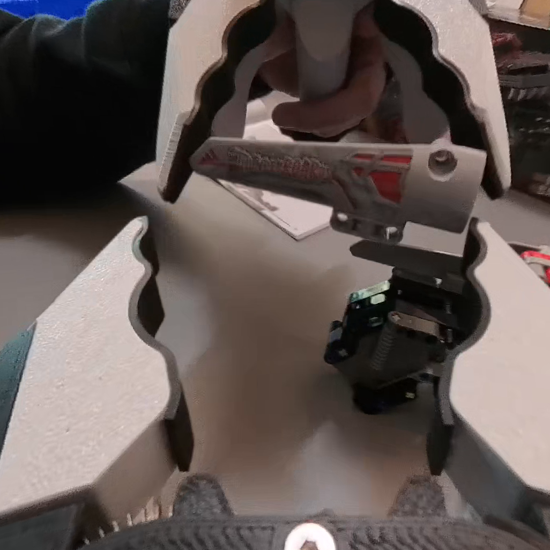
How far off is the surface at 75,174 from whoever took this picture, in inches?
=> Its depth is about 13.4 in.
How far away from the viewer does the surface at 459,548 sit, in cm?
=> Roughly 5.0 cm from the viewpoint.
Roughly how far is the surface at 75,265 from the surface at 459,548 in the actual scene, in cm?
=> Around 29.2 cm, point to point.
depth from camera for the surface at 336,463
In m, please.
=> I'd estimate 0.201 m.
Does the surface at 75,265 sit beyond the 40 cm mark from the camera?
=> No.
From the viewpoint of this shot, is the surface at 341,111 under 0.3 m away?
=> Yes.
